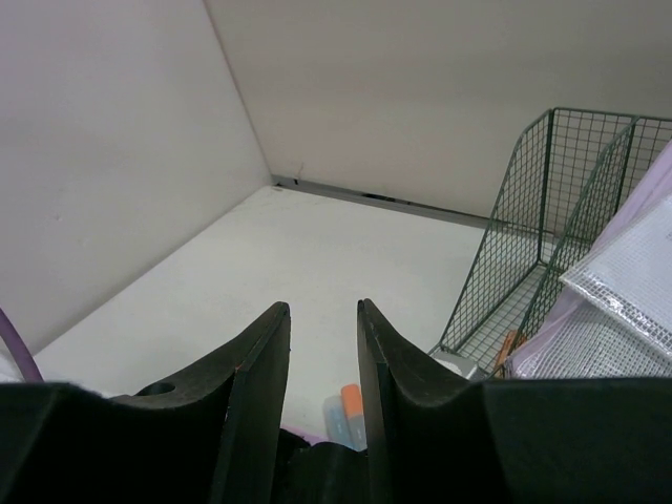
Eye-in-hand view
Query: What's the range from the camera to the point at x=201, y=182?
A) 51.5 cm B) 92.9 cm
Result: B)
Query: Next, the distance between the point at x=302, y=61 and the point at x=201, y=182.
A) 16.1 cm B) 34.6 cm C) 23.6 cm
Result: B)
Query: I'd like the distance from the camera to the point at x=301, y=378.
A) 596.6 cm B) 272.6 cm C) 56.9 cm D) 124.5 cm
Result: C)
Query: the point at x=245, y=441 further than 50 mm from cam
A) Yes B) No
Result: A)
